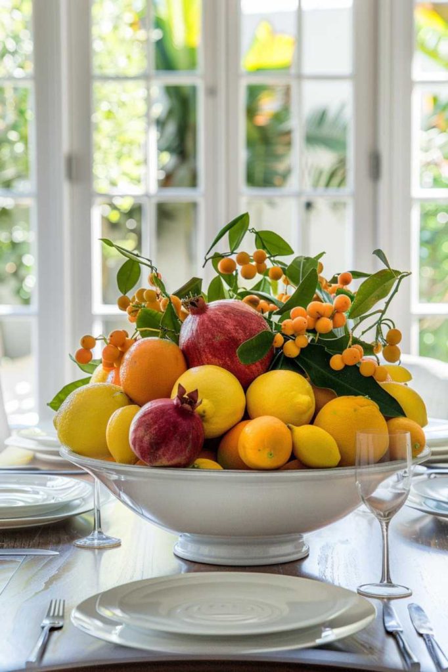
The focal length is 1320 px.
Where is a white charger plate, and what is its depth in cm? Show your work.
Location: (222, 644)
Edge pixels: (79, 628), (375, 615)
Apparent size = sqrt((375 - 79)^2 + (628 - 615)^2) = 296 px
Physical size ≈ 29.1 cm
Depth = focal length * physical size / apparent size = 1320 * 29.1 / 296 = 129.8 cm
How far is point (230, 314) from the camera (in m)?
1.57
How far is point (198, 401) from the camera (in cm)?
147.9
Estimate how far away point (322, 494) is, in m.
1.48
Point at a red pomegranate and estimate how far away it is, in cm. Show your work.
Location: (223, 336)
Edge pixels: (188, 310), (268, 367)
Apparent size = sqrt((268 - 188)^2 + (367 - 310)^2) = 98 px
Physical size ≈ 11.6 cm
Depth = focal length * physical size / apparent size = 1320 * 11.6 / 98 = 156.2 cm
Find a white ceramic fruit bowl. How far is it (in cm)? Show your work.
Location: (232, 506)
Edge pixels: (60, 452), (424, 460)
Apparent size = sqrt((424 - 60)^2 + (460 - 452)^2) = 364 px
Physical size ≈ 40.8 cm
Depth = focal length * physical size / apparent size = 1320 * 40.8 / 364 = 148.0 cm
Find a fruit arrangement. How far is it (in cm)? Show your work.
Location: (243, 366)
Edge pixels: (49, 403), (399, 344)
Apparent size = sqrt((399 - 49)^2 + (403 - 344)^2) = 355 px
Physical size ≈ 42.1 cm
Depth = focal length * physical size / apparent size = 1320 * 42.1 / 355 = 156.5 cm
